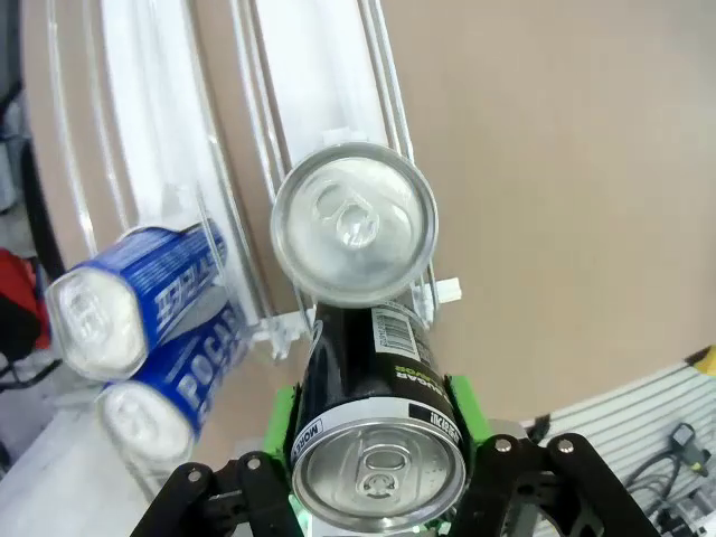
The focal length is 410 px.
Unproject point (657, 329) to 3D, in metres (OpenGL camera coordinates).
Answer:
(0.293, -0.053, -0.321)

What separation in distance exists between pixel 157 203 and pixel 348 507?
0.239 metres

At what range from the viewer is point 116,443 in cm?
16.3

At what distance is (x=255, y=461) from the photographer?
0.097 m

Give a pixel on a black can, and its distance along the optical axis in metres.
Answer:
(375,357), 0.127 metres

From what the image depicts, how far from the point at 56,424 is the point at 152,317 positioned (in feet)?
5.493

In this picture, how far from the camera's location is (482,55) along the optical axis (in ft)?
0.803

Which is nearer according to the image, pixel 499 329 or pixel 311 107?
pixel 311 107

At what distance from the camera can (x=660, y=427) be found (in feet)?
1.753

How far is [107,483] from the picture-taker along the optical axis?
4.014ft

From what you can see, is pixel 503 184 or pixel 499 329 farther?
pixel 499 329

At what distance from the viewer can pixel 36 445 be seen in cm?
113.3

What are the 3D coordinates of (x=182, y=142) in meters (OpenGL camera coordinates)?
(-0.119, 0.090, -0.249)

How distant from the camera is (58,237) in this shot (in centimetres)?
27.1

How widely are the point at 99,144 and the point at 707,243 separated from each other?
0.546 metres

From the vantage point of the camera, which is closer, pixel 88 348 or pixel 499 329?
pixel 88 348

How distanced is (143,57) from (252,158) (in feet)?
0.370

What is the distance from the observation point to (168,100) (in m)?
0.240
